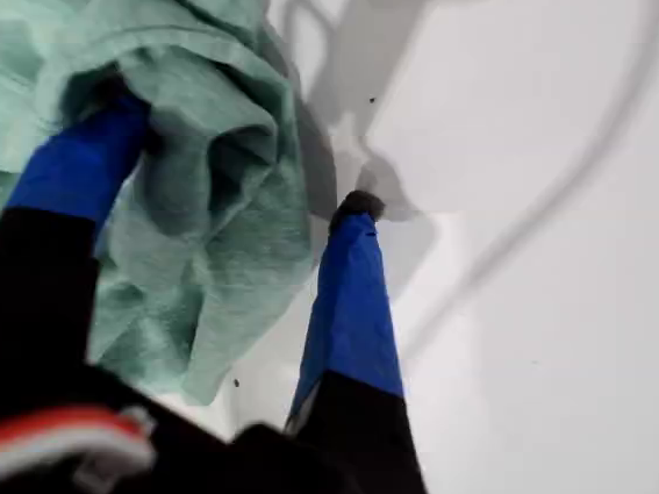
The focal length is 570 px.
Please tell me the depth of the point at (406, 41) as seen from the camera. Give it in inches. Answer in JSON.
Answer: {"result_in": 6.0}
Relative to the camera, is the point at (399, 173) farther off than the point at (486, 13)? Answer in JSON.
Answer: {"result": true}
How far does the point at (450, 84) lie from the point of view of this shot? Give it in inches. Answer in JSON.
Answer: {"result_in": 6.1}
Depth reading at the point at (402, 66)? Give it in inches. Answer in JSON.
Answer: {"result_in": 6.2}
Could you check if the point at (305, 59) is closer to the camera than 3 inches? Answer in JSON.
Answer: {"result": false}
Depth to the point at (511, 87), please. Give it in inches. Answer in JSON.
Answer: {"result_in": 6.0}
